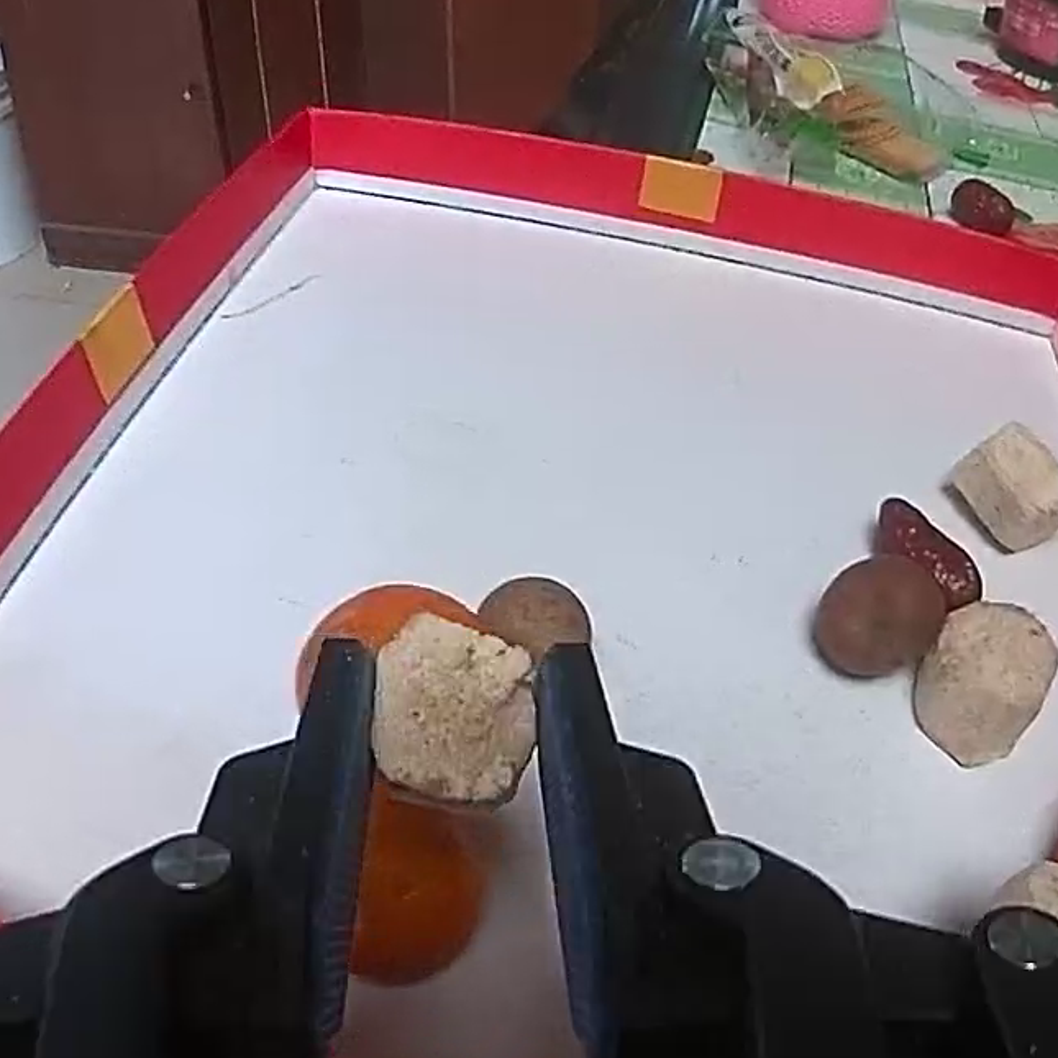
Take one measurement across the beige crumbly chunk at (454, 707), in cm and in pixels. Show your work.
Actual size ≈ 2.1 cm
Opposite edges: (448, 799), (461, 625)
Apparent size = √((461 - 448)² + (799 - 625)²) = 174 px
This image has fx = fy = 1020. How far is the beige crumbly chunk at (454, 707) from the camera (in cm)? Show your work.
Depth = focal length × actual size / apparent size = 1020 × 2.1 / 174 = 12.3 cm
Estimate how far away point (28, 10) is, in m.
1.424
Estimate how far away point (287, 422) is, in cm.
24.5
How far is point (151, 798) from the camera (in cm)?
16.8
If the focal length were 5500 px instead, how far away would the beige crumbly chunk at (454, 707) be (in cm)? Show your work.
Depth = focal length × actual size / apparent size = 5500 × 2.1 / 174 = 66.4 cm
